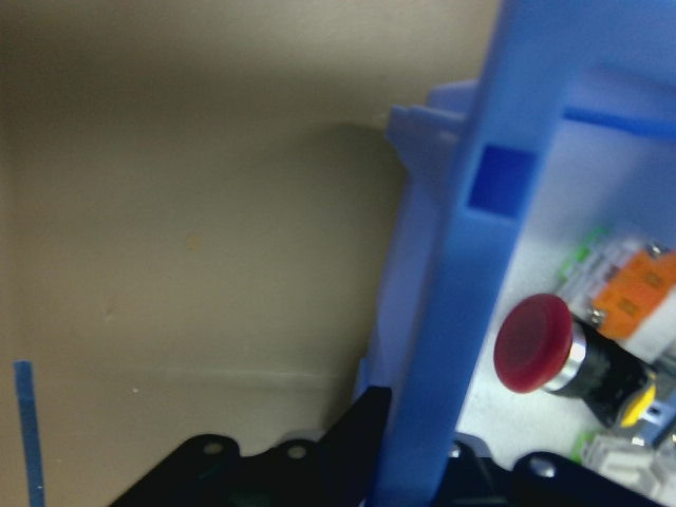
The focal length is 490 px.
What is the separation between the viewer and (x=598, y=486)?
0.10 metres

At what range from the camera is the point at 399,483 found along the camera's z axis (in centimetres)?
10.0

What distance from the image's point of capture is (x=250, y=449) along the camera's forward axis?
0.26 metres

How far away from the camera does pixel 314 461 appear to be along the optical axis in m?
0.11

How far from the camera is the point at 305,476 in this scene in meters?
0.10

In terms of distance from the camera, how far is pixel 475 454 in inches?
4.42

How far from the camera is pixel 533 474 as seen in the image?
10.1 centimetres

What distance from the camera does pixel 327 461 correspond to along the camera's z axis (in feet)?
0.34
